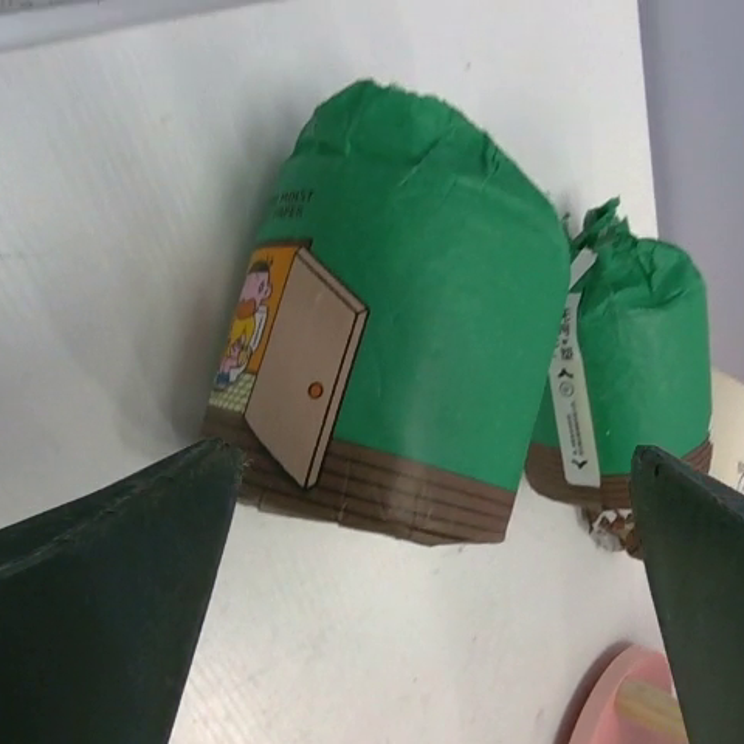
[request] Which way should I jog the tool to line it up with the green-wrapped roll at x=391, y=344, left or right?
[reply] Left, I think.
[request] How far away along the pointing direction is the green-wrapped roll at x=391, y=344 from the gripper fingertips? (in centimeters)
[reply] I'd say 5.5 cm.
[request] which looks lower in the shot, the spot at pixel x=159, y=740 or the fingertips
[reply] The spot at pixel x=159, y=740 is lower in the shot.
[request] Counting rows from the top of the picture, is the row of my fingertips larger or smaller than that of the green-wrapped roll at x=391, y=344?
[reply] The row number is larger for the fingertips.
